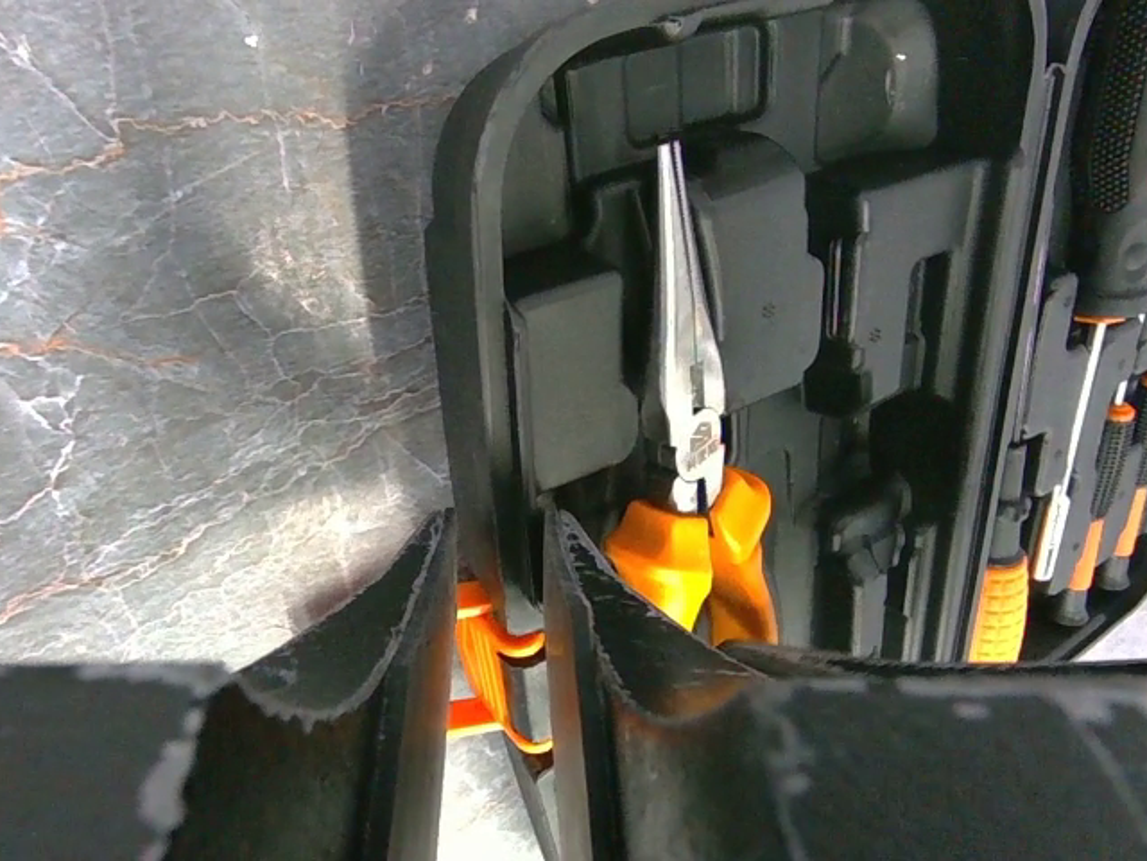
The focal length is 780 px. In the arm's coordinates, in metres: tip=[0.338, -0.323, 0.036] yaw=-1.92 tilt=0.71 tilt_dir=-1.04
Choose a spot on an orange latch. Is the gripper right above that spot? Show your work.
Orange latch: pixel (482, 641)
Spot straight below the gripper: (498, 529)
Gap right in the picture ~ -0.003 m
Gap up in the picture ~ -0.024 m
Picture right, in the arm's axes = (cos(yaw), sin(yaw)) = (cos(-1.92), sin(-1.92)) = (-0.342, -0.940)
Picture up, in the arm's axes = (-sin(yaw), cos(yaw)) = (0.940, -0.342)
Move = gap right * picture right + gap up * picture up = -0.003 * (-0.342, -0.940) + (-0.024) * (0.940, -0.342) = (-0.022, 0.011) m
Target = tip + move = (0.338, -0.323) + (-0.022, 0.011) = (0.316, -0.312) m
Length of the move = sqrt((-0.022)**2 + 0.011**2) = 0.025 m
Lined up (within 0.02 m)? 0.025 >= 0.02, so no
